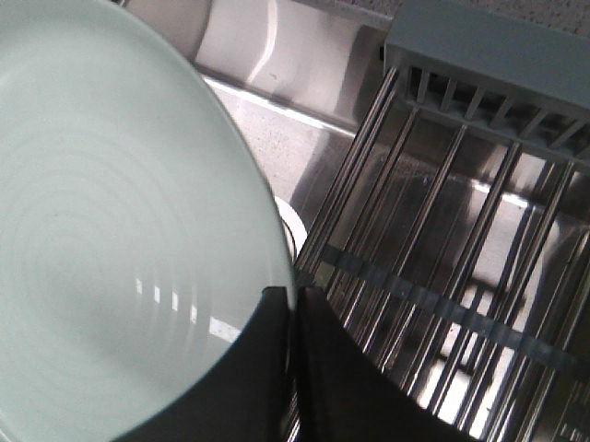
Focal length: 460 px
pixel (x=36, y=412) camera range	16.6 centimeters
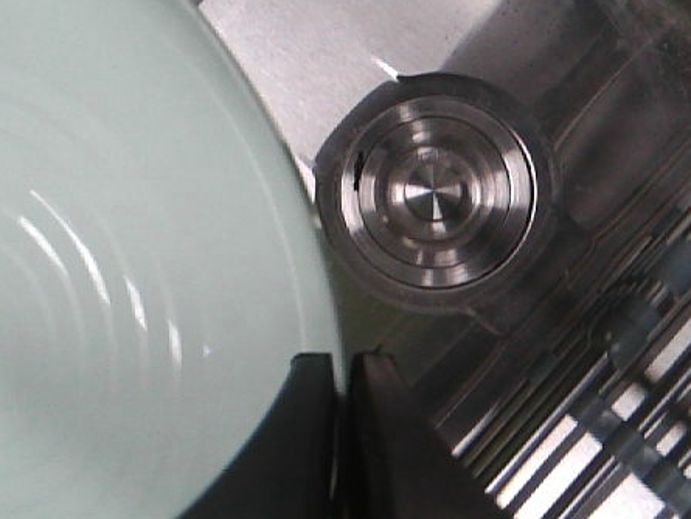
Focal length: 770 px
pixel (x=593, y=198) camera range	41.6 centimeters
